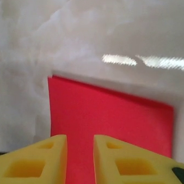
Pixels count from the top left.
Input: Given the gripper's current pointing direction, how far ahead of the fingertips is the red paper near x=123, y=121?
[A] 17 mm
[B] 32 mm
[C] 9 mm
Output: B
Input: Determine if the red paper near x=123, y=121 is positioned left of the end effector.
[A] Yes
[B] No
Output: B
